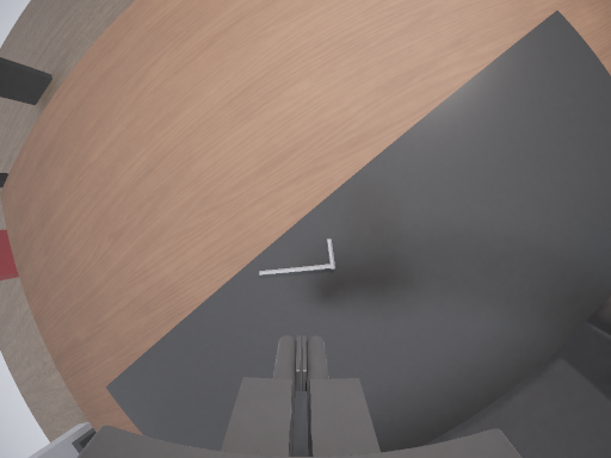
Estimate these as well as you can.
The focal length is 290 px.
How far do you have to raise or lower the gripper, in its own frame, to point straight at the hex key? Answer in a sentence.
For the arm to point straight at the hex key, its up/down shift in the gripper's own frame is 35 mm up.

The gripper must shift which way to line up with the surface at (208, 29), left or right? Answer in a sentence.
Relative to the end effector, the surface at (208, 29) falls on the left.

Should the end effector go left or right so it's aligned with the surface at (532, 199)? Answer in a sentence.
To center on the surface at (532, 199), the arm must translate right.

find the forward offset of the hex key from the fingertips along the gripper's pointing direction
Answer in a sentence.
The forward distance from the fingertips along the tool axis to the hex key is 49 mm.

Work out where to send the fingers, relative to themselves, to reach the surface at (173, 148). Answer in a sentence.
My fingers reach the surface at (173, 148) once I move 111 mm to the left, 129 mm up and 84 mm forward.

How far in front of the tool tip does the surface at (532, 199) sit along the tool axis, ignoring sideways offset? Answer in a sentence.
Counting only the direction the gripper points, the surface at (532, 199) is ahead of the jaw tips by 18 mm.

